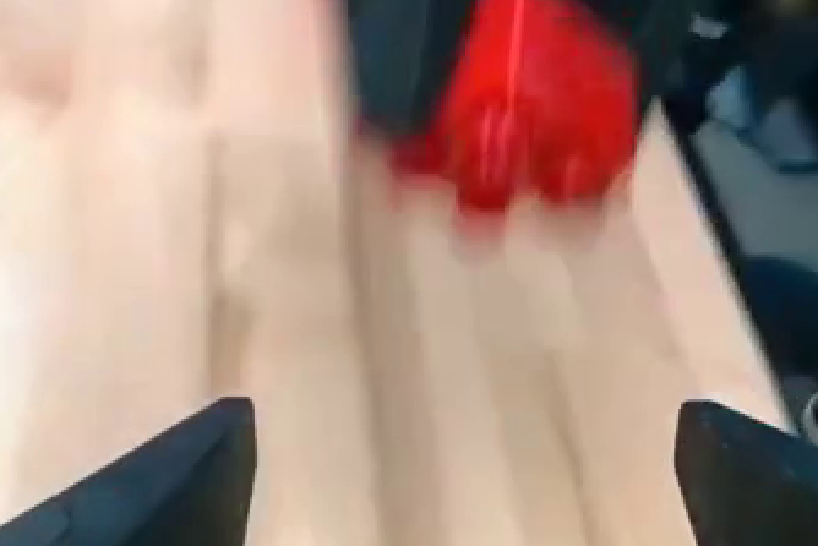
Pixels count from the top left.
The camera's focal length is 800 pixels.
For this frame, decide whether the end effector is aligned with the red block at pixel x=522, y=94 to within 3 cm. (Y/N)
N
What forward advance puts the fingertips level with the red block at pixel x=522, y=94? (in centimeters)
0.9 cm
